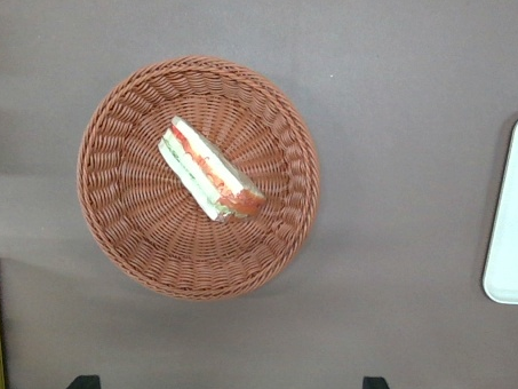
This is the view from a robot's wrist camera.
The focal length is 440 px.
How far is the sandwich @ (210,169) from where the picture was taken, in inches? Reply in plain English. From where the picture was taken, the sandwich @ (210,169) is about 19.0 inches away.
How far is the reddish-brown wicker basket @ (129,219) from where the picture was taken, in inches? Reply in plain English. From where the picture was taken, the reddish-brown wicker basket @ (129,219) is about 23.1 inches away.
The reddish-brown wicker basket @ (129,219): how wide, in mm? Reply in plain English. Edge to edge, the reddish-brown wicker basket @ (129,219) spans 293 millimetres.
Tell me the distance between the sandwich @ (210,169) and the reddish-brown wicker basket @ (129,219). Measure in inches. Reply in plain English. The sandwich @ (210,169) and the reddish-brown wicker basket @ (129,219) sit about 6.5 inches from each other.
